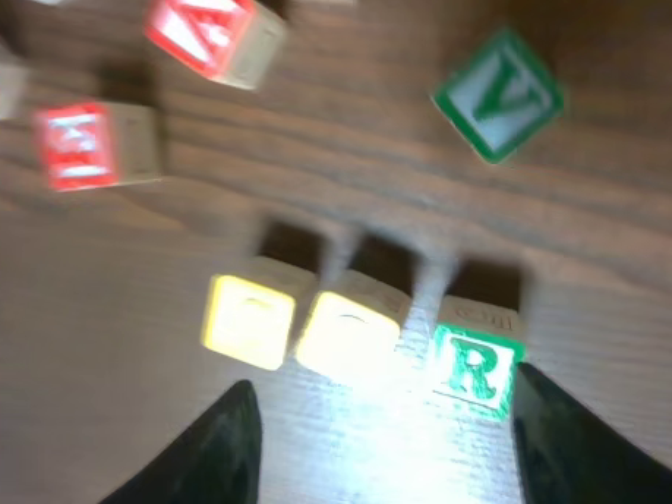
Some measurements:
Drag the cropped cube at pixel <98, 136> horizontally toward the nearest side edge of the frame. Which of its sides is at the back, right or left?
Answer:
Right
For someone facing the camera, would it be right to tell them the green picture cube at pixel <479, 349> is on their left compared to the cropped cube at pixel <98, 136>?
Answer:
Yes
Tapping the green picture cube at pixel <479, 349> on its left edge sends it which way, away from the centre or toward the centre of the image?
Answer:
Away from the centre
